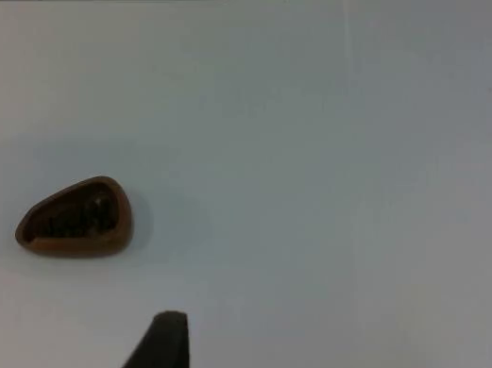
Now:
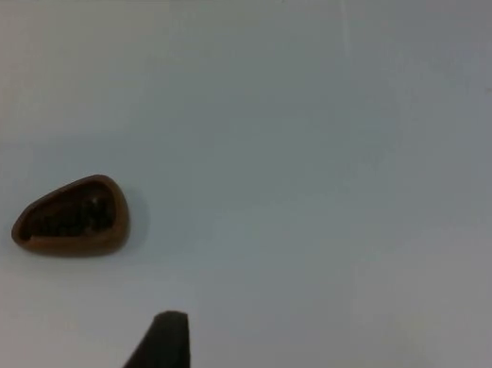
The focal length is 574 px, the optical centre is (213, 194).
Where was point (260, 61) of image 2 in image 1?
[262, 62]
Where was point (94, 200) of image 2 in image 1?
[98, 201]
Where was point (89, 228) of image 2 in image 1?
[92, 229]
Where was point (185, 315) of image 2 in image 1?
[184, 315]
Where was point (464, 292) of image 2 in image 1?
[467, 293]
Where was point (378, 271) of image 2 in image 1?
[381, 271]
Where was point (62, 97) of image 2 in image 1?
[65, 98]
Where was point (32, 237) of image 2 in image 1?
[36, 238]
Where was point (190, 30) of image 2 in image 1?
[192, 31]
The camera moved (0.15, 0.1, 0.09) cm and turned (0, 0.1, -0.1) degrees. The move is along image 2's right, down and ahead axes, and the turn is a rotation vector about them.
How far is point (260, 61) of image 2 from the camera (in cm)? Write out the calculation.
In image 1: (262, 62)
Lens distortion: small
With the camera's turn undone = (262, 62) rotated by (0, -0.1, 0.1) degrees = (261, 62)
Parallax in x = 261 - 260 = 1 px, too small to triangulate
Depth by eye ≈ 63.3 cm
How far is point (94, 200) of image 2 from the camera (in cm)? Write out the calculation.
In image 1: (98, 201)
Lens distortion: small
With the camera's turn undone = (98, 201) rotated by (0, -0.1, 0.1) degrees = (97, 201)
Parallax in x = 97 - 94 = 3 px, too small to triangulate
Depth by eye ≈ 49.0 cm
